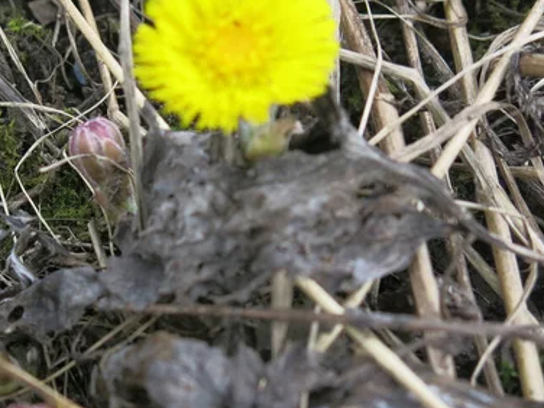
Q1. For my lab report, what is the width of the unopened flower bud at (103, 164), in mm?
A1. roughly 8 millimeters

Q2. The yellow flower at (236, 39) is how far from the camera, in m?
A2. roughly 0.159 meters

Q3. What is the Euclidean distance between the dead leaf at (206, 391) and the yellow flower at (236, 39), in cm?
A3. roughly 4.9 centimeters

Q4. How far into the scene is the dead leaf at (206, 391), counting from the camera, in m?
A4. roughly 0.154 meters

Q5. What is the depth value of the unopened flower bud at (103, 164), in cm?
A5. roughly 18.5 centimeters

